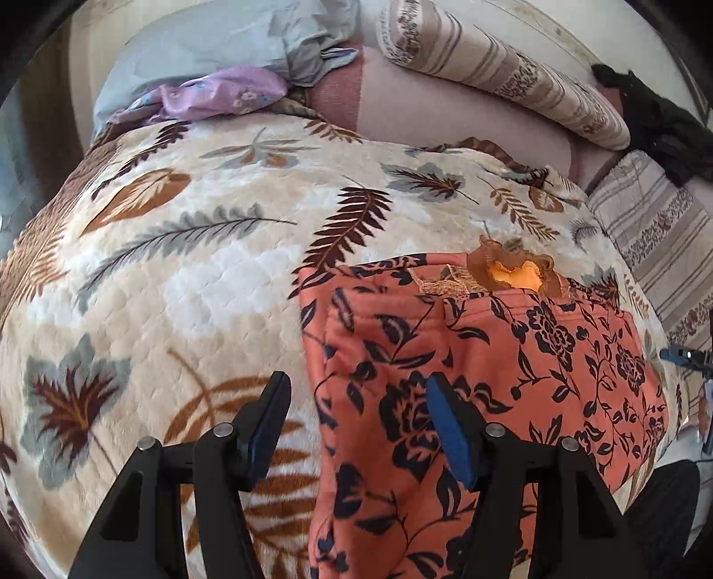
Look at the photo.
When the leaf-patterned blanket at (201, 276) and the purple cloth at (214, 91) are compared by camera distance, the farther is the purple cloth.
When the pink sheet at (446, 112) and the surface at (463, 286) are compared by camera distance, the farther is the pink sheet at (446, 112).
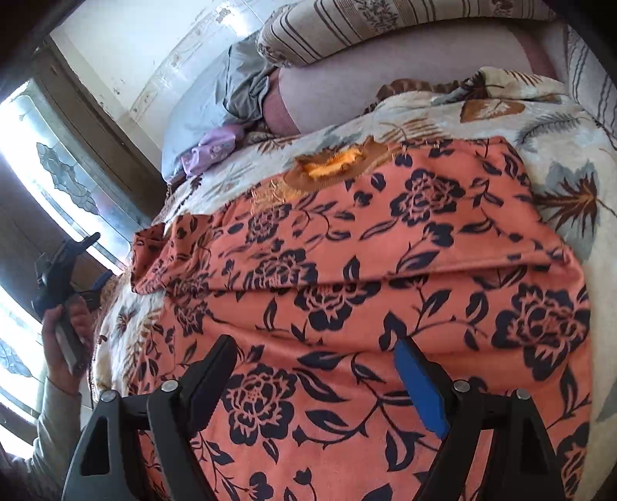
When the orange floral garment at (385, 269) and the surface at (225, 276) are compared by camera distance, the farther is the surface at (225, 276).
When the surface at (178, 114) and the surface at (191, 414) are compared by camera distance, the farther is the surface at (178, 114).
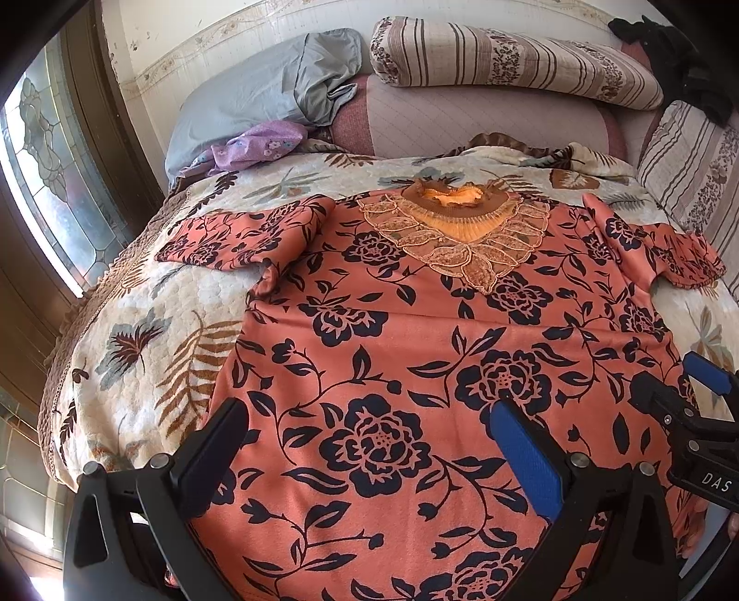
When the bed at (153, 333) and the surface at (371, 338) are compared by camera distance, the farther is the bed at (153, 333).
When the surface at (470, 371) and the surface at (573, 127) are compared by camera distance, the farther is the surface at (573, 127).
